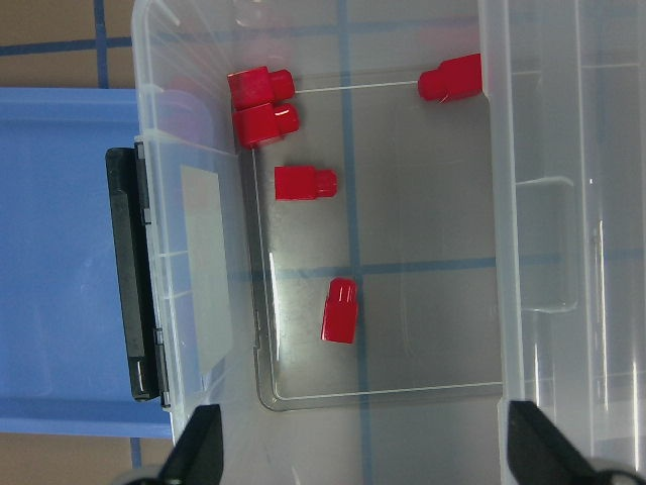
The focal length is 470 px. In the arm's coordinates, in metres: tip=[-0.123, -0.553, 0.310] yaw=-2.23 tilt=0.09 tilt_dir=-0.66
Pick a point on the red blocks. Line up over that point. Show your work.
Red blocks: pixel (339, 309)
Where the gripper would land: (341, 298)
Error right in the image ~ -0.002 m
Error up in the image ~ -0.010 m
Image right, in the arm's axes = (cos(yaw), sin(yaw)) = (cos(-2.23), sin(-2.23)) = (-0.612, -0.790)
Image up, in the arm's axes = (-sin(yaw), cos(yaw)) = (0.790, -0.612)
Move = error right * image right + error up * image up = -0.002 * (-0.612, -0.790) + (-0.010) * (0.790, -0.612) = (-0.007, 0.008) m
New position = tip + move = (-0.123, -0.553) + (-0.007, 0.008) = (-0.130, -0.545) m
Length of the move = sqrt((-0.007)**2 + 0.008**2) = 0.011 m
Lined up before moving (within 0.02 m)? 0.011 < 0.02, so yes
